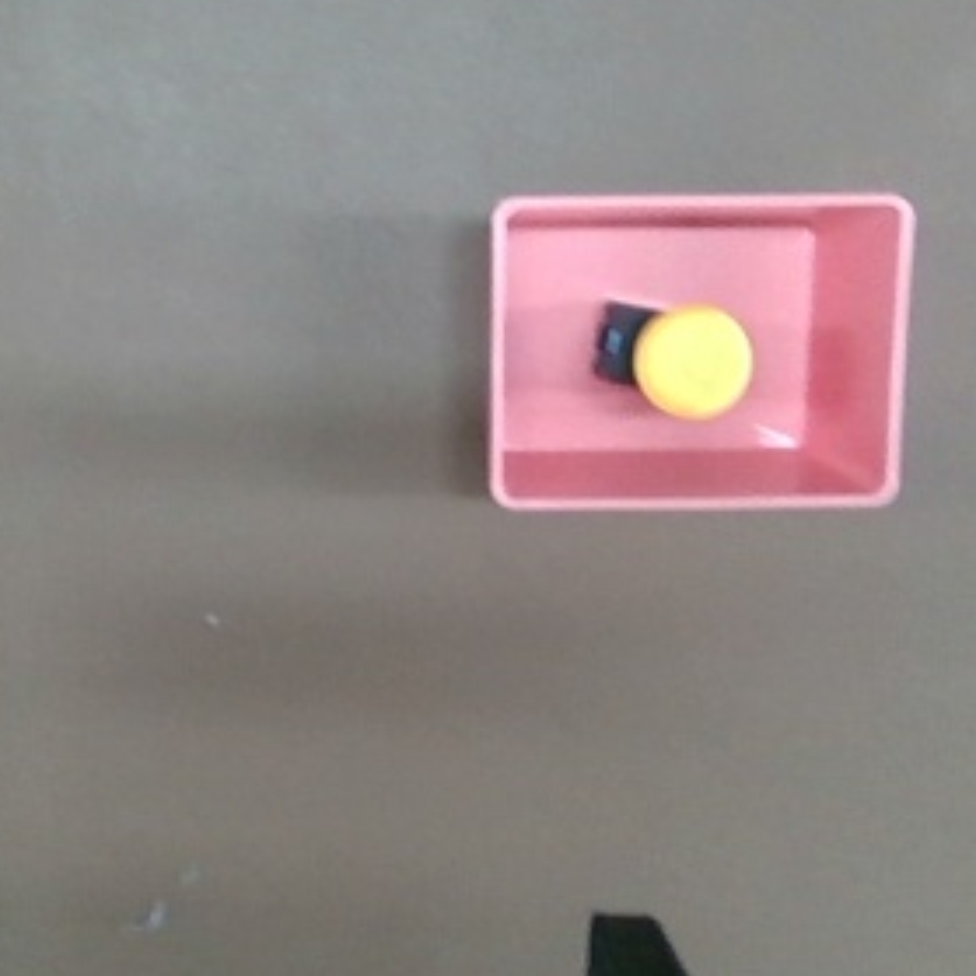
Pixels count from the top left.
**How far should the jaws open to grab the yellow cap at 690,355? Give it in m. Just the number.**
0.039

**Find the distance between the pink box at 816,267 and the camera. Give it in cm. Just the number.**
53.0

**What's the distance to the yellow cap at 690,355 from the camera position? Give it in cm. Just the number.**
45.7

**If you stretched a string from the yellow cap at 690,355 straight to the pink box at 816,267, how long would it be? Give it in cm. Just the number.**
11.0

